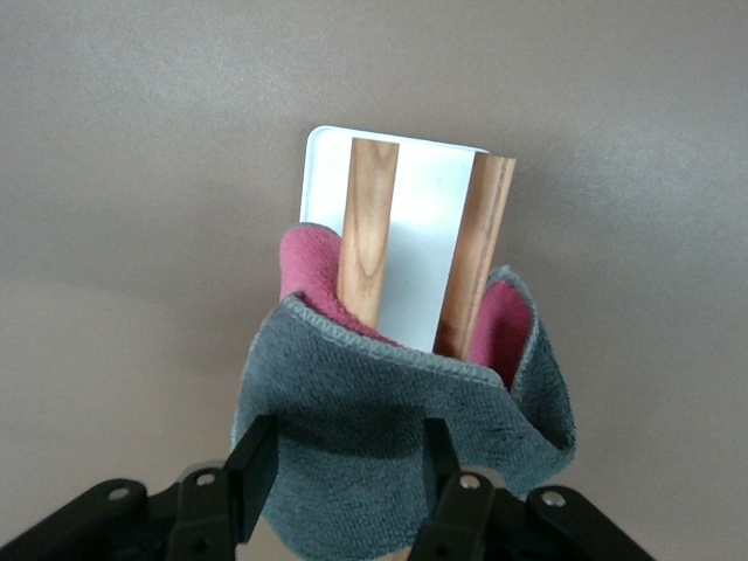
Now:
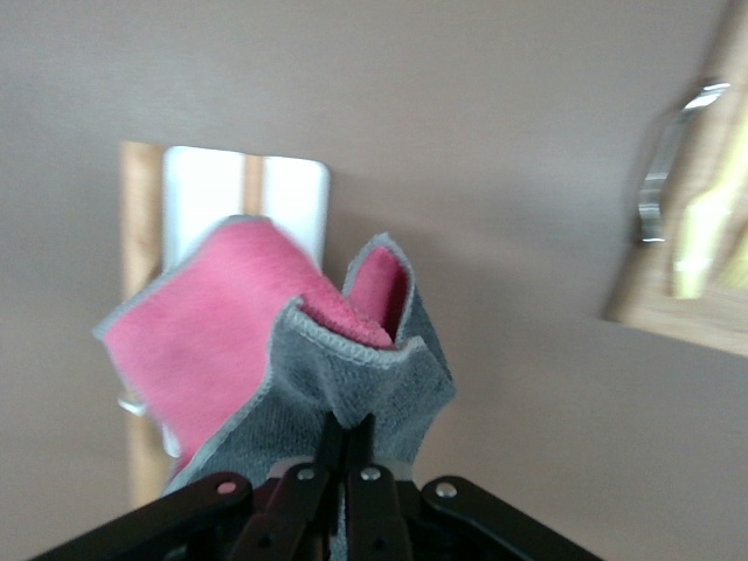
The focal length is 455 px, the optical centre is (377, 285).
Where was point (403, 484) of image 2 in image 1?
on the gripper
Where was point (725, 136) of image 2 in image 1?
out of view
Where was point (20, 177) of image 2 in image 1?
[126, 157]
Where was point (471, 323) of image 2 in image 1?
[633, 342]
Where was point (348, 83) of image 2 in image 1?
[535, 54]
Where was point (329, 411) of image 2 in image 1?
moved
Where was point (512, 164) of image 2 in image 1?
[715, 160]
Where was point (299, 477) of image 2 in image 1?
on the gripper
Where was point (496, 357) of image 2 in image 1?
[653, 379]
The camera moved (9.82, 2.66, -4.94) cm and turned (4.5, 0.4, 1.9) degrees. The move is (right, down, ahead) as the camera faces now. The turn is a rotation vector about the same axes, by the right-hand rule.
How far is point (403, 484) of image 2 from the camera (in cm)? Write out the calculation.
In image 1: it moves with the camera, so can't triangulate
Estimated depth: about 12.1 cm
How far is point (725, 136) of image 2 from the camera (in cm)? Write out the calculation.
In image 1: out of view, so can't triangulate
Estimated depth: about 30.5 cm
